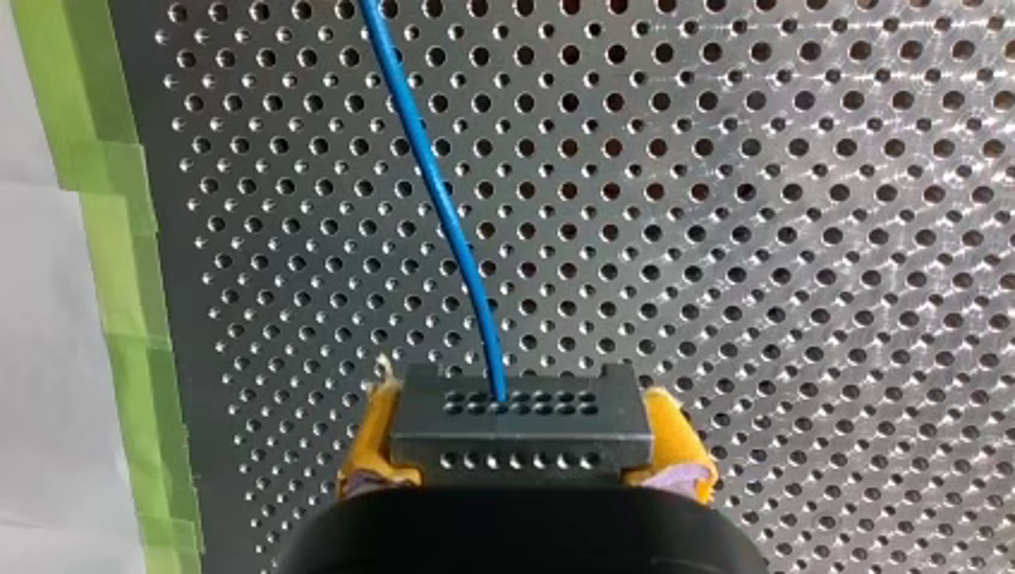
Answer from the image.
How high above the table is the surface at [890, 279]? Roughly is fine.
Its height is 0 centimeters.

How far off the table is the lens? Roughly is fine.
It's 34 centimeters up.

